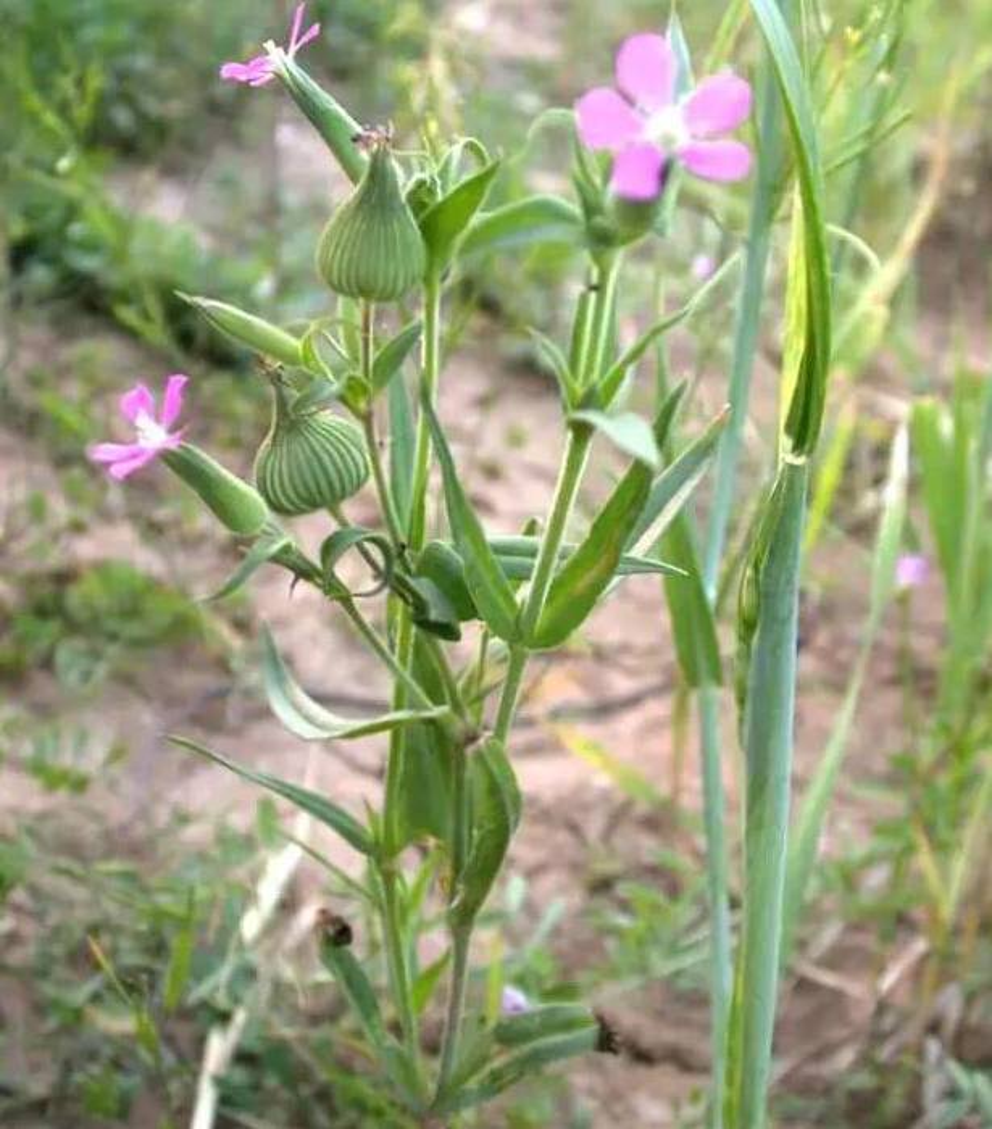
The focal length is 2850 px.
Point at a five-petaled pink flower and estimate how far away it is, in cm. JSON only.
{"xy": [663, 120], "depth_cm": 35.2}
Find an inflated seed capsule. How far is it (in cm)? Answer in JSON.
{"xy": [373, 236], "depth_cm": 36.8}
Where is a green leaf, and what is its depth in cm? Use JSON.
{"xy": [473, 545], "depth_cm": 39.2}
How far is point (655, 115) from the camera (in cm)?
35.3
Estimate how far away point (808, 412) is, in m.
0.418
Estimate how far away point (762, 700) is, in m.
0.430
